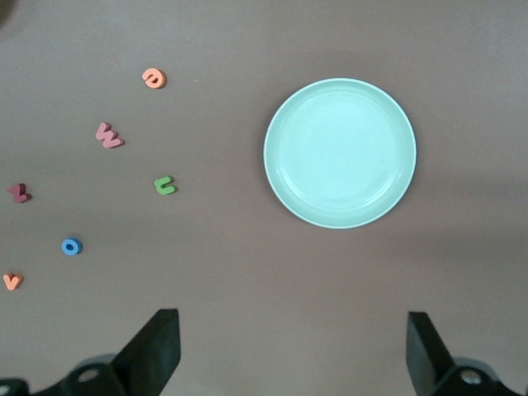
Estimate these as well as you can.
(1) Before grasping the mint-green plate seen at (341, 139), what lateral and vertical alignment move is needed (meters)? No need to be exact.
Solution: Right 0.04 meters, then up 0.07 meters
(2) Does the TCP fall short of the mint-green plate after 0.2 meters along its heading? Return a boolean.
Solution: True
